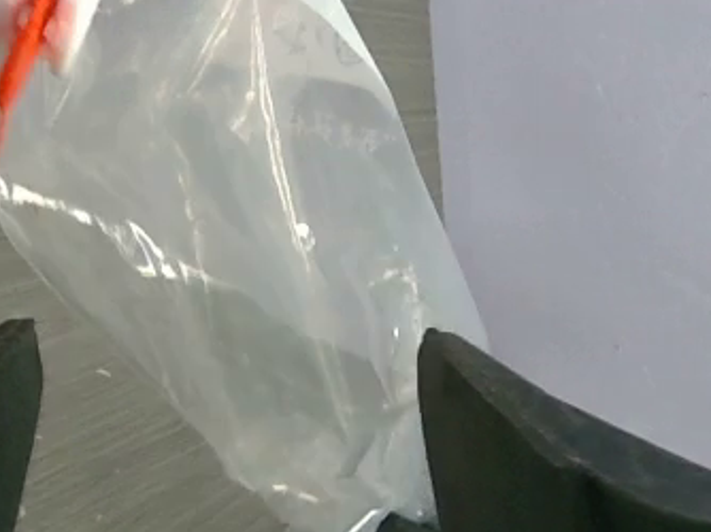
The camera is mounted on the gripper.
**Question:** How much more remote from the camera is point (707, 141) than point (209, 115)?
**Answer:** 53.2 cm.

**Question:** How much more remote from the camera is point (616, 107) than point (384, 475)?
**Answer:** 52.7 cm.

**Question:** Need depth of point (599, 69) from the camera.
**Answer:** 76.5 cm.

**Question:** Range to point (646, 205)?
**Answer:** 76.8 cm.

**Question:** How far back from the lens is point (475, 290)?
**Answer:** 85.2 cm.

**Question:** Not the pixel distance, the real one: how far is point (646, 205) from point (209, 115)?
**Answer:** 63.2 cm.

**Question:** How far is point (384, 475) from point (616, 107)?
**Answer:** 60.4 cm.

